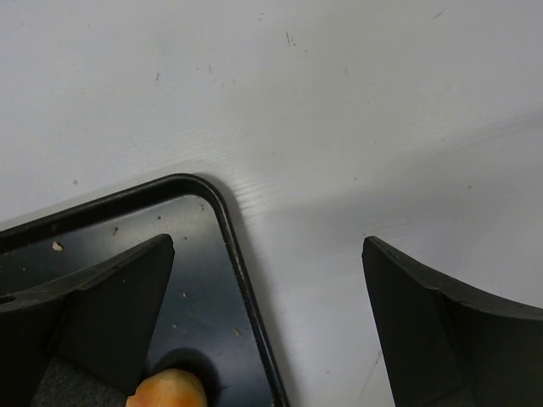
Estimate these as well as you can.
The black tray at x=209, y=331 sideways from the fingers: how far? Use metres.
Answer:
Left: 0.053 m
I'd like the distance from the camera to the black tray. Use metres.
Answer:
0.284 m
